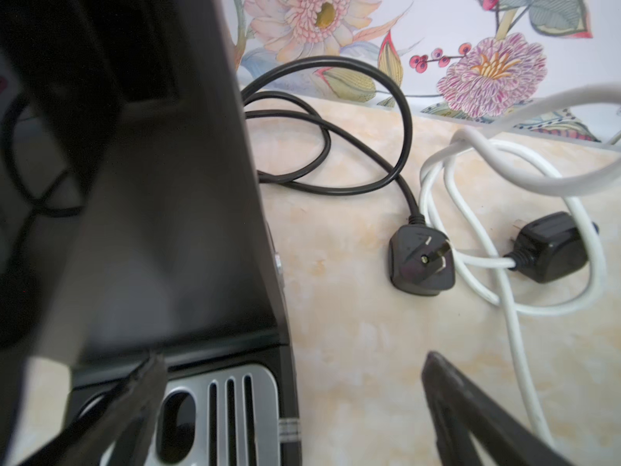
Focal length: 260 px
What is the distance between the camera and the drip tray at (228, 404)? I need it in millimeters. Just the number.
133
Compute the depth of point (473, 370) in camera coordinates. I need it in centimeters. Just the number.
18.1
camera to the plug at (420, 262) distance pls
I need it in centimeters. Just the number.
18.6
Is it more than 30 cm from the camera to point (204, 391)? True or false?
false
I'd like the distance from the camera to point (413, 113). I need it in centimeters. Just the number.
32.4
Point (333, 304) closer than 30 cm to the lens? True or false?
true
